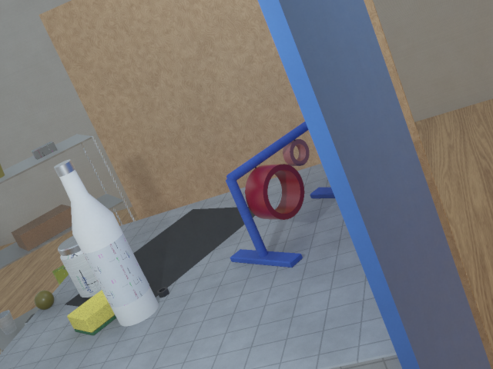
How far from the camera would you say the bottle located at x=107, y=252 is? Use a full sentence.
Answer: The camera sees the bottle located at x=107, y=252 at a depth of 1.18 m.
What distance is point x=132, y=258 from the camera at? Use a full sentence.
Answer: The estimated depth of point x=132, y=258 from the camera is 1.21 m.
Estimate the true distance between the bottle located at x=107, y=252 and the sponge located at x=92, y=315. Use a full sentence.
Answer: The direct distance between the bottle located at x=107, y=252 and the sponge located at x=92, y=315 works out to 0.14 m.
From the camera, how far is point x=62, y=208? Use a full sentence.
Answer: The camera is separated from point x=62, y=208 by 3.01 m.
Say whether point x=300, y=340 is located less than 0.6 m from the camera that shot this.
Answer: No
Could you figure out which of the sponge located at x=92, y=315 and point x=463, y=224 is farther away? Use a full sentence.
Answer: Measured from the camera, the farther of the sponge located at x=92, y=315 and point x=463, y=224 is point x=463, y=224.
